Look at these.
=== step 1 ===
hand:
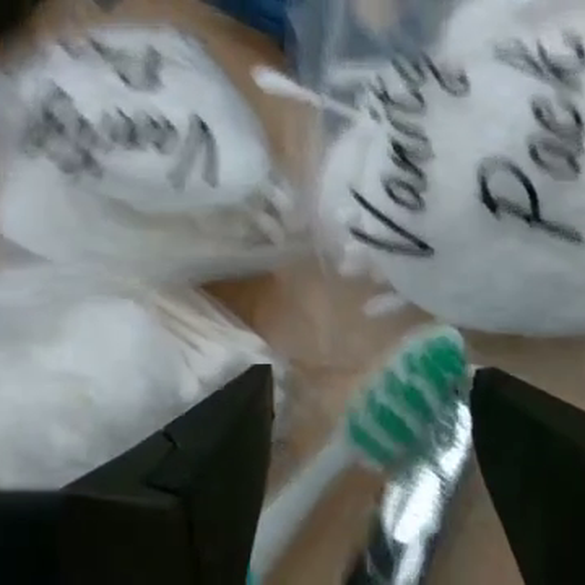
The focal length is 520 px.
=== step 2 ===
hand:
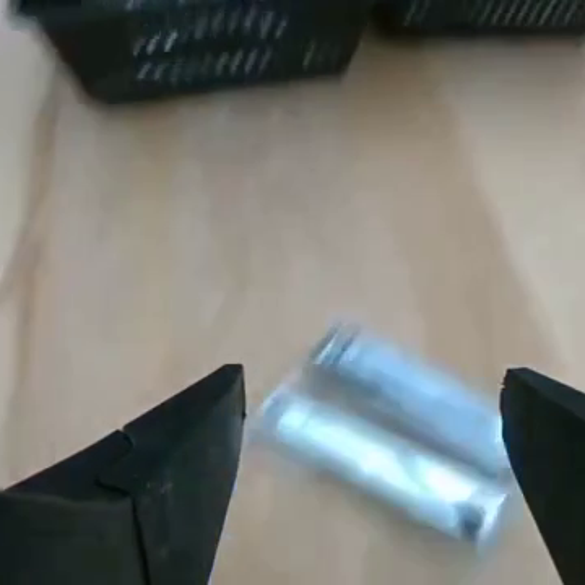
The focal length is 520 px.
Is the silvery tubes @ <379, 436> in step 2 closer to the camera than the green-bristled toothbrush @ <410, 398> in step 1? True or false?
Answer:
False.
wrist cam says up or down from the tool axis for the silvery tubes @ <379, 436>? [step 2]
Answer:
down
